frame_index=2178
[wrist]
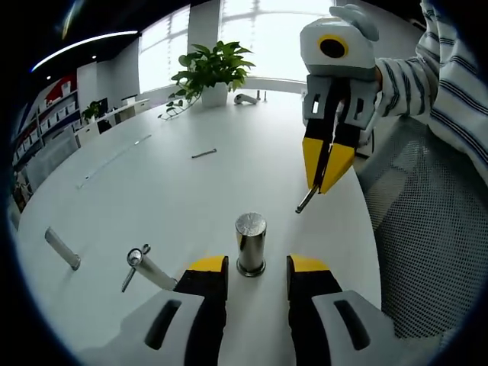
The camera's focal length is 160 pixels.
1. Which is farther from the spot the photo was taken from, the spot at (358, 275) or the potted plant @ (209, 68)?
The potted plant @ (209, 68).
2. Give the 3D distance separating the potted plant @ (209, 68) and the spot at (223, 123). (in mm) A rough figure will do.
343 mm.
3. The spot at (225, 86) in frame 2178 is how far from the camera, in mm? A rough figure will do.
657 mm.
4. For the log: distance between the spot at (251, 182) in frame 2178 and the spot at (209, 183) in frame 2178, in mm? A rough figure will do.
64 mm.
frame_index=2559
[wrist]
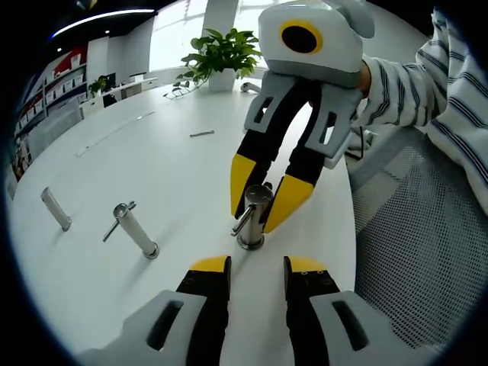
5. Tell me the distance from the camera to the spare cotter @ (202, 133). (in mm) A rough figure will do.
305 mm.
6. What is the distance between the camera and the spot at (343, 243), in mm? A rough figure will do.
159 mm.
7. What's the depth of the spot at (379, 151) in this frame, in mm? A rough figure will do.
224 mm.
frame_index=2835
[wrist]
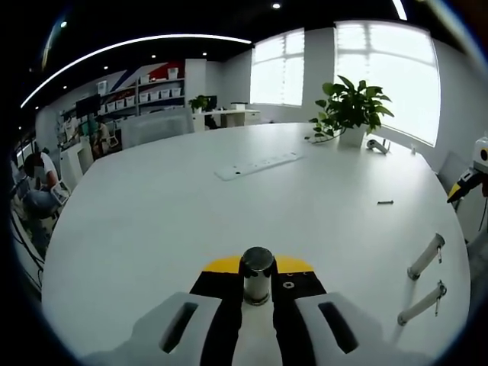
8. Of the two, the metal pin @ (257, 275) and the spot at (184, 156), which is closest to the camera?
The metal pin @ (257, 275).
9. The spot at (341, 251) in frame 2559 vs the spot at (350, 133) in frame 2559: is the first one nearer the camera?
No.
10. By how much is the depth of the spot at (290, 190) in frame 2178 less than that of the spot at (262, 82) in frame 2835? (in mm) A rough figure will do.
3066 mm.
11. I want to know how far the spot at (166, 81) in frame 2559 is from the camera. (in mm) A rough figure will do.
2539 mm.
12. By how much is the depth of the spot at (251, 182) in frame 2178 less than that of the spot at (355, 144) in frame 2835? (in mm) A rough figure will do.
450 mm.
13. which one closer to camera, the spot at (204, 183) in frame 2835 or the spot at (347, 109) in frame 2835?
The spot at (204, 183) in frame 2835.
